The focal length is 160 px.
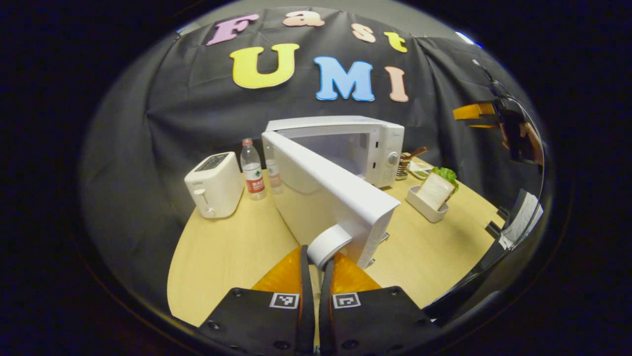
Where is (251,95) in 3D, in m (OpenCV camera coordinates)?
(-0.299, -0.453, 0.585)

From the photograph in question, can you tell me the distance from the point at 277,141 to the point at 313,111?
58.4 cm

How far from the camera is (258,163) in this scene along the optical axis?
50.9 cm

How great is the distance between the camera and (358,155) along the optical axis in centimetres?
58.0

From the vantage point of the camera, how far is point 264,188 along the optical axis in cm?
55.7

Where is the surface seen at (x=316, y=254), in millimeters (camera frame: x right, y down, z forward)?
(1, 66, 114)

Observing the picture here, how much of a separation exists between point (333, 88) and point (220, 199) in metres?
0.79

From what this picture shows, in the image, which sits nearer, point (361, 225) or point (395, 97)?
point (361, 225)

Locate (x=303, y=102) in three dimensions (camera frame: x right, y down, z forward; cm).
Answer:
(-6.2, -44.4, 68.7)

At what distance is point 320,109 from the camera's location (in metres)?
0.73

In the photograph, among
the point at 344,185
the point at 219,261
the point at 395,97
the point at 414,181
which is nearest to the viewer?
the point at 344,185

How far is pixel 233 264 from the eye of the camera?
28.9 centimetres

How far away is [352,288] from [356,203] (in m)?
0.06

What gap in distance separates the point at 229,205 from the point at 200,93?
2.036 feet

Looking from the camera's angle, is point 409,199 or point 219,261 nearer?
point 219,261

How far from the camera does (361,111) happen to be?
0.80m

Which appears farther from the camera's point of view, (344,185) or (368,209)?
(344,185)

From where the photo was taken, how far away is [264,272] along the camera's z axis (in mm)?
282

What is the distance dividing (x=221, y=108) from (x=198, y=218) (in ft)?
1.79

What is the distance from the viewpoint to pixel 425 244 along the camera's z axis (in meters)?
0.32

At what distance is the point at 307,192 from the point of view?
171 millimetres

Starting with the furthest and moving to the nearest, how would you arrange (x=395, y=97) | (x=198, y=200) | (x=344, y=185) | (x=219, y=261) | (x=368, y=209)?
(x=395, y=97) → (x=198, y=200) → (x=219, y=261) → (x=344, y=185) → (x=368, y=209)

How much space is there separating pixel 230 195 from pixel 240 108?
463 mm
